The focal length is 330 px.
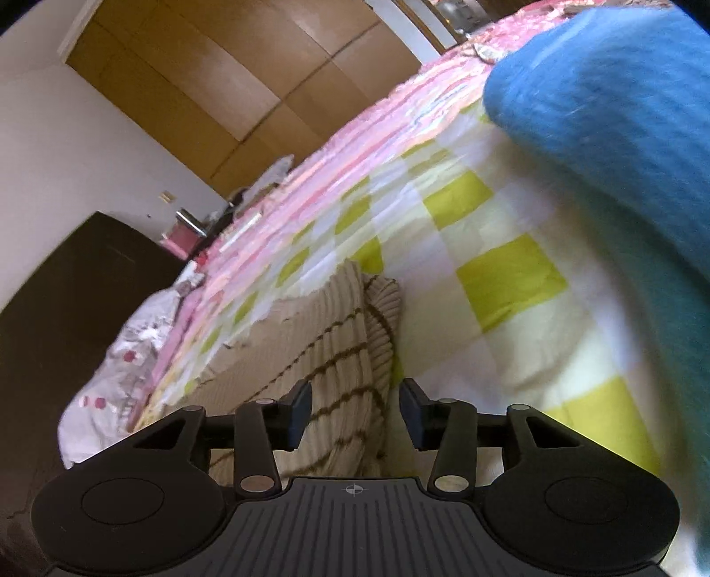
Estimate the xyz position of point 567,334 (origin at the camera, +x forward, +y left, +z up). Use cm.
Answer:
(13.2, -9.9, -1.3)

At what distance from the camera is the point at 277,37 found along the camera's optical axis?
1.523m

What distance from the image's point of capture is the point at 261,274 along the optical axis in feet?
1.857

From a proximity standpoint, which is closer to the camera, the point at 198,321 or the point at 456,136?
the point at 456,136

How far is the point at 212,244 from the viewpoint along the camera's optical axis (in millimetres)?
1428

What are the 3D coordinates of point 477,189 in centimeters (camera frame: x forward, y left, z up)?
(24.9, -10.0, 9.7)

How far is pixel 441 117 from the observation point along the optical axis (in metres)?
0.437

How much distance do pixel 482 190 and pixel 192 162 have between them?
244.8 cm

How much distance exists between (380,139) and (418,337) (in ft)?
1.720

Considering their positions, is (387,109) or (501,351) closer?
(501,351)

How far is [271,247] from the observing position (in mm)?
650

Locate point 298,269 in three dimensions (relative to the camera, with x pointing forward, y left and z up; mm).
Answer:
(415, 73, 48)

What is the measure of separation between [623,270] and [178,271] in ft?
5.527

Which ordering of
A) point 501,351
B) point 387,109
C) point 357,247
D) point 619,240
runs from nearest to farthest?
point 619,240
point 501,351
point 357,247
point 387,109

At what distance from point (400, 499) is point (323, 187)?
672 mm

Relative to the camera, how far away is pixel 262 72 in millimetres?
1678

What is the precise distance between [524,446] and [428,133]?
470 mm

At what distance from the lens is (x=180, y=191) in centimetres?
193.2

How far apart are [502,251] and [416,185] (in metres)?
0.162

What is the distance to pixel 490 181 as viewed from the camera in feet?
0.795

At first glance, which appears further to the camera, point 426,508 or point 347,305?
point 347,305

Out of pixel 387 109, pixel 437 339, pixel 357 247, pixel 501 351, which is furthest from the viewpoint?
pixel 387 109

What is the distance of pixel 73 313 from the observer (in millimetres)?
934
